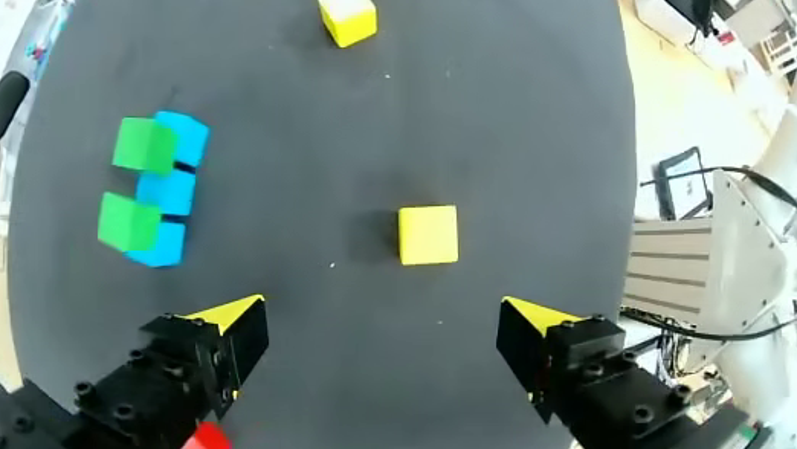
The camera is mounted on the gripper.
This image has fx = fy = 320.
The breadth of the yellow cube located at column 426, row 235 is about 3.1cm.
